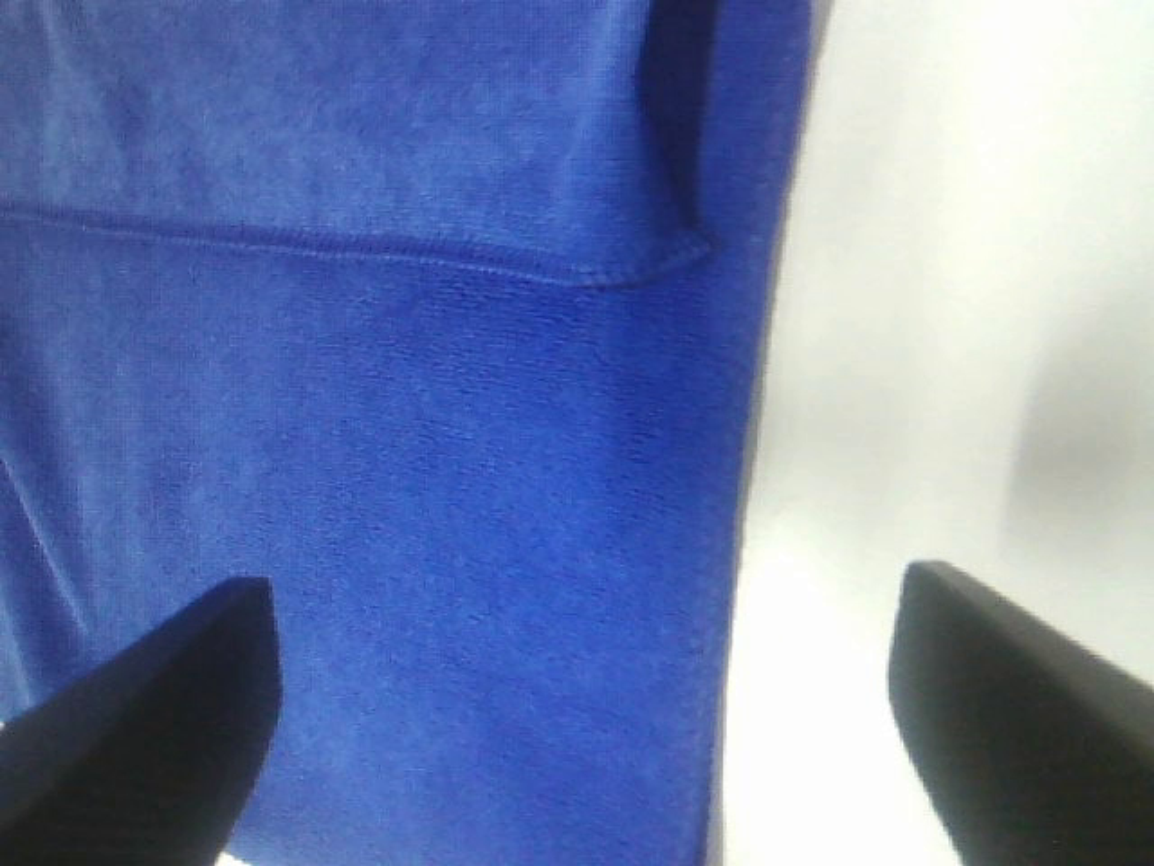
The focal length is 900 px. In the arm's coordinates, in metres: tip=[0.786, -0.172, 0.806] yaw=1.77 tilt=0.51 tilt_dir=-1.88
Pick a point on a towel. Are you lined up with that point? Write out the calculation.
Towel: pixel (359, 451)
Where the gripper would land: (703, 534)
Error right in the image: about -0.080 m
Error up in the image: about 0.009 m
Image right, in the arm's axes = (cos(yaw), sin(yaw)) = (cos(1.77), sin(1.77)) = (-0.198, 0.980)
Image up, in the arm's axes = (-sin(yaw), cos(yaw)) = (-0.980, -0.198)
Move = error right * image right + error up * image up = -0.080 * (-0.198, 0.980) + 0.009 * (-0.980, -0.198) = (0.007, -0.080) m
Goal = tip + move = (0.786, -0.172) + (0.007, -0.080) = (0.793, -0.252) m
Distance to move = sqrt(0.007^2 + (-0.080)^2) = 0.080 m
Lined up (within 0.02 m)? 0.080 >= 0.02, so no
